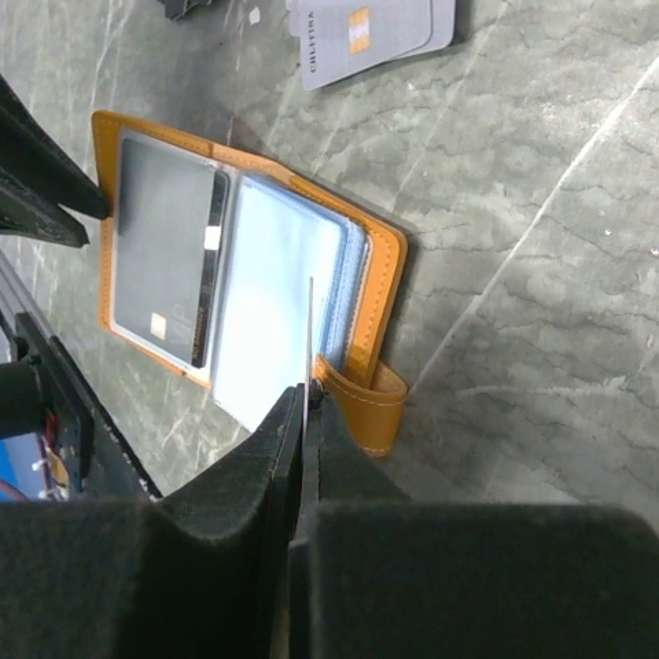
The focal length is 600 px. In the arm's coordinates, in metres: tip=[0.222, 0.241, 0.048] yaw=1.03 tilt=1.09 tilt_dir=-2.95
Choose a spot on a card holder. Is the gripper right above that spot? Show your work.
Card holder: pixel (367, 387)
Spot straight below the gripper: (420, 378)
Gap right in the image ≈ -0.016 m
Gap up in the image ≈ -0.005 m
Image right, in the arm's axes = (cos(yaw), sin(yaw)) = (cos(1.03), sin(1.03)) = (0.515, 0.857)
Image up, in the arm's axes = (-sin(yaw), cos(yaw)) = (-0.857, 0.515)
Move = gap right × image right + gap up × image up = -0.016 × (0.515, 0.857) + (-0.005) × (-0.857, 0.515) = (-0.004, -0.016) m
Target = tip + move = (0.222, 0.241) + (-0.004, -0.016) = (0.218, 0.225) m
Length of the move = √((-0.004)² + (-0.016)²) = 0.016 m
Lined up (within 0.02 m)? 0.016 < 0.02, so yes
